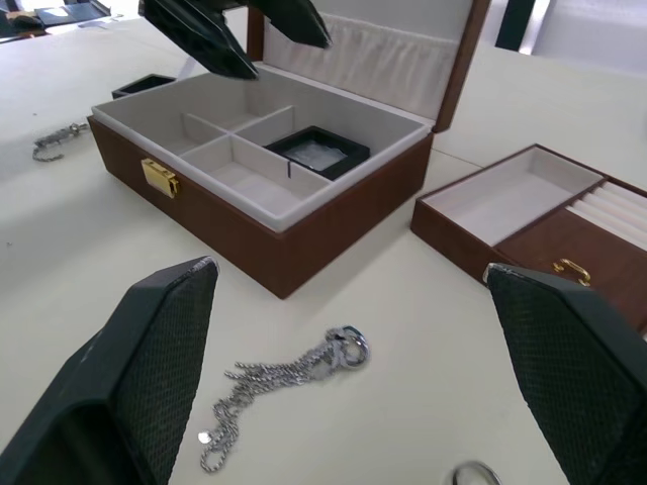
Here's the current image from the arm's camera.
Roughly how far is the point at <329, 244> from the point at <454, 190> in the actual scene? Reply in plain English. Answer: The 3D distance between the point at <329, 244> and the point at <454, 190> comes to 10.8 cm.
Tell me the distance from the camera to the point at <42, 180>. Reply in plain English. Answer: The depth of the point at <42, 180> is 34.0 cm.
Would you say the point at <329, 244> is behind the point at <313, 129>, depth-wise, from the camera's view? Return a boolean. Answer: false
